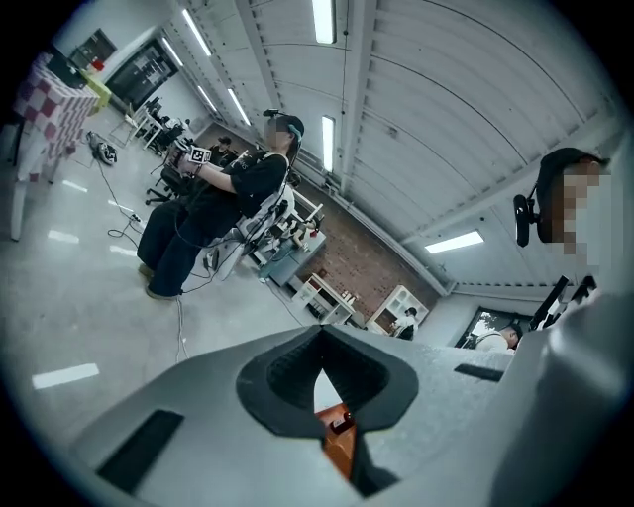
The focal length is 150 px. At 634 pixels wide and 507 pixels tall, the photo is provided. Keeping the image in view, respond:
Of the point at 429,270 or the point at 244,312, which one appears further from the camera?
the point at 429,270

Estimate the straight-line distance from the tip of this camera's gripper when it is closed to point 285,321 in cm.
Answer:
245.1

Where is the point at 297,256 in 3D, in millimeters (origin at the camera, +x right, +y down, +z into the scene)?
(-524, 106, 3416)

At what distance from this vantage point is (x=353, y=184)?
3.56 metres

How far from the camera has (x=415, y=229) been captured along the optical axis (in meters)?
3.06

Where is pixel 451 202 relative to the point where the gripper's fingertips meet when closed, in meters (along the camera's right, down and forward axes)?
(2.028, -0.833, 1.699)

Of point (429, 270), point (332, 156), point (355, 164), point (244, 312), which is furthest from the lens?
point (429, 270)

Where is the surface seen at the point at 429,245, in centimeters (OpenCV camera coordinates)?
(206.7, -14.0, 245.2)

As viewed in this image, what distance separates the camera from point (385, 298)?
12.200 feet

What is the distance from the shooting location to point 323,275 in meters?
3.95

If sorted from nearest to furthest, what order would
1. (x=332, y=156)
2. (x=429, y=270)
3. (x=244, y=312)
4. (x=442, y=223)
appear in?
(x=244, y=312) < (x=442, y=223) < (x=332, y=156) < (x=429, y=270)

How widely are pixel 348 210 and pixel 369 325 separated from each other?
10.051ft

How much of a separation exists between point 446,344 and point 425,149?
12.317ft

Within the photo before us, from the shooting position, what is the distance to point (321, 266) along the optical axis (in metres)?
3.99

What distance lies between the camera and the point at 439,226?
213.6 centimetres

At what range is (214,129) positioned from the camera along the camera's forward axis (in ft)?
14.28

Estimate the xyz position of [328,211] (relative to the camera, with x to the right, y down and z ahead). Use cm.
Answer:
(23.6, -119.9, 424.0)

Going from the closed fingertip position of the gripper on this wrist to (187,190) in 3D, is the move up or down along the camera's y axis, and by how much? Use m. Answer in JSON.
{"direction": "up", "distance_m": 1.009}

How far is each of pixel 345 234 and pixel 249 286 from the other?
9.259ft

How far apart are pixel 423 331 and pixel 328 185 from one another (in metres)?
4.67

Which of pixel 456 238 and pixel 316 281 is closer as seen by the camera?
pixel 456 238

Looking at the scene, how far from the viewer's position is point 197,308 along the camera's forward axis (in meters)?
1.08

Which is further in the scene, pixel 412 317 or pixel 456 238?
pixel 412 317

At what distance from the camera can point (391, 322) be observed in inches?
136.85

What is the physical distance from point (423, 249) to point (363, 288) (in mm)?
1877

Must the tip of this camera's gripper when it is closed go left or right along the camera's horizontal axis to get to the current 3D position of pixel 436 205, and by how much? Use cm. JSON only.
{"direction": "right", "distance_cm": 197.6}

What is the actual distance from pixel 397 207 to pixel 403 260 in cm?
163.9
